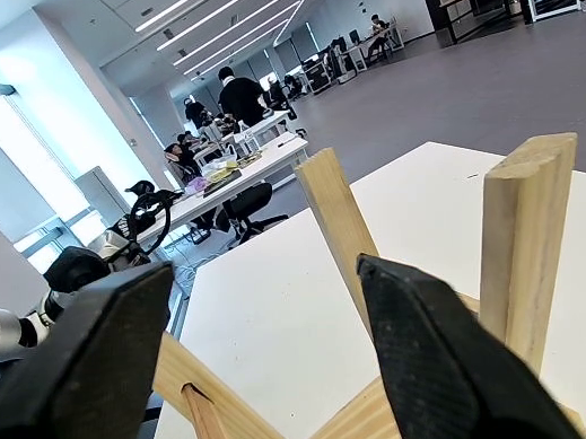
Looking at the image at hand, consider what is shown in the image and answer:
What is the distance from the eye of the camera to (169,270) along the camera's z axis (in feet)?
0.310

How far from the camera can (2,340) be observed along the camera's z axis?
1.210ft

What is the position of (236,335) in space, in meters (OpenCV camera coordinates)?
(-0.091, 0.187, 0.539)

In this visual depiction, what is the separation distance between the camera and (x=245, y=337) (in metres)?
0.520

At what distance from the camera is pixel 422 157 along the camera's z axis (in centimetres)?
74.9

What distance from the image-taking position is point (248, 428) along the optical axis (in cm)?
23.5

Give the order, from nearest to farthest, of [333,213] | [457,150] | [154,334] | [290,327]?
[154,334], [333,213], [290,327], [457,150]

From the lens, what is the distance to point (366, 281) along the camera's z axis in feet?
0.317

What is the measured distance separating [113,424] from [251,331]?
0.482 metres

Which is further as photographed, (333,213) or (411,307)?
(333,213)

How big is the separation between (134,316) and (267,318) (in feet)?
1.580

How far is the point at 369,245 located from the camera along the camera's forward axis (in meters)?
0.161

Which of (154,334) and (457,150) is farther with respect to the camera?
(457,150)

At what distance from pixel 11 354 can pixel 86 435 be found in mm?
451

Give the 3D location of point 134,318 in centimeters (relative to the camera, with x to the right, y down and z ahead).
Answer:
(-3.5, 2.2, 7.3)

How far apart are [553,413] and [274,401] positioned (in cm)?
38.5

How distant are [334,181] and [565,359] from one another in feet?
0.855

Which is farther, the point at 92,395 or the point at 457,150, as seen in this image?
the point at 457,150

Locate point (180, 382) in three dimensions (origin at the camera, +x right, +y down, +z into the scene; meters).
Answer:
(-0.072, 0.104, 0.211)

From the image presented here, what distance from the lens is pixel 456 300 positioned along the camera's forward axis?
0.069m

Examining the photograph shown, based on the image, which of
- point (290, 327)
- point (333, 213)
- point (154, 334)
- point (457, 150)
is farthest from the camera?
point (457, 150)

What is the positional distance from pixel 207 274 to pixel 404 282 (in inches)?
31.49

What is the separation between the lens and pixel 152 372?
0.082 meters
